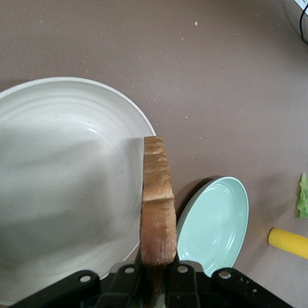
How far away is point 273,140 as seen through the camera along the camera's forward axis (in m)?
0.566

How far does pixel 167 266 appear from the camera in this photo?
121 millimetres

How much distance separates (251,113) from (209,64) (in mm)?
165

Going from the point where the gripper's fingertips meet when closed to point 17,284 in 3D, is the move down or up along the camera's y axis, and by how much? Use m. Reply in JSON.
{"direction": "down", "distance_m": 0.043}

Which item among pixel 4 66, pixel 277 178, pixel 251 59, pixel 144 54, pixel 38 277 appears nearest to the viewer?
pixel 4 66

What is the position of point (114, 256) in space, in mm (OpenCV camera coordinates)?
(-43, 113, 275)

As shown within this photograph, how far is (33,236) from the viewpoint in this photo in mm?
226

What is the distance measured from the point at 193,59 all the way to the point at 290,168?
0.498 metres

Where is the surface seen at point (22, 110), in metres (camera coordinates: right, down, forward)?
(-0.101, -0.033, 0.200)

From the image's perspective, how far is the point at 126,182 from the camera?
0.282 metres

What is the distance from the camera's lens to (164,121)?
324 millimetres

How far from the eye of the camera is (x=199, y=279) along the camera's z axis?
113 millimetres

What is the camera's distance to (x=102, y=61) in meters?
0.255

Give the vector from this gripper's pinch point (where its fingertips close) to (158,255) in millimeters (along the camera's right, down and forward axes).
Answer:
(-1, -15, -45)

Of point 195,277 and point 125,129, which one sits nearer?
point 195,277

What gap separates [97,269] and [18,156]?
0.140 metres

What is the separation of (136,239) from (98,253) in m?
0.044

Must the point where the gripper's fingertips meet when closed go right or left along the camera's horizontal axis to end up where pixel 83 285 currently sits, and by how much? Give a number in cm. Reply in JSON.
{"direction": "left", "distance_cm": 3.3}

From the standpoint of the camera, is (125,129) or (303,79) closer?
(125,129)

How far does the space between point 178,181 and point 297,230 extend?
69.5 cm

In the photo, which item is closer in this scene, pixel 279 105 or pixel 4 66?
pixel 4 66

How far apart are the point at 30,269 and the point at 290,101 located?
63.4 centimetres

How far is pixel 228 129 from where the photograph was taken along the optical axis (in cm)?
42.8

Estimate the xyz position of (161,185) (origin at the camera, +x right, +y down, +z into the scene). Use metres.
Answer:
(0.005, 0.019, 0.148)

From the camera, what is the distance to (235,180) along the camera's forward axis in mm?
417

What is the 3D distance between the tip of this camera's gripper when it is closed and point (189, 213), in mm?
190

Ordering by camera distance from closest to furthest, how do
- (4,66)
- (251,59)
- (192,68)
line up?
1. (4,66)
2. (192,68)
3. (251,59)
